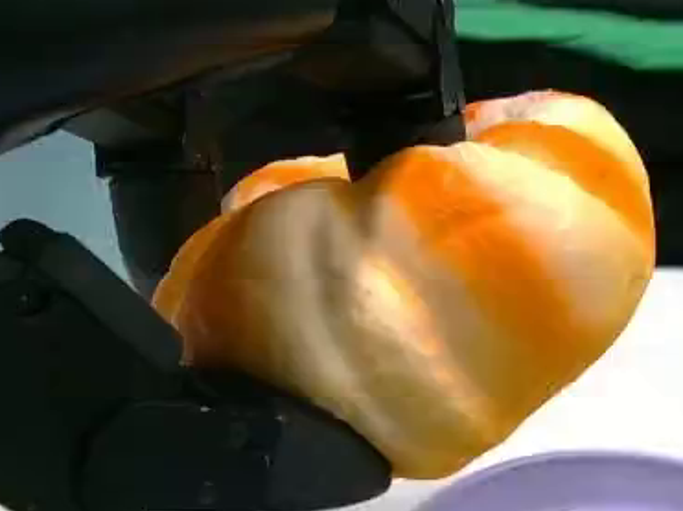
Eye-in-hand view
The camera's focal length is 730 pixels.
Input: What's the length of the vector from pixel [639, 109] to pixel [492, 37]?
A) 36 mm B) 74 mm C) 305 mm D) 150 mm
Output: D
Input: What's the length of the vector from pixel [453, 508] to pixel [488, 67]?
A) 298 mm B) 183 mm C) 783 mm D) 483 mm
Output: D
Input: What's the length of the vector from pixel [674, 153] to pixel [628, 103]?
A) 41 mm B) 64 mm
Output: B
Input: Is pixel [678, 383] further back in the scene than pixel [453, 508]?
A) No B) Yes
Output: B
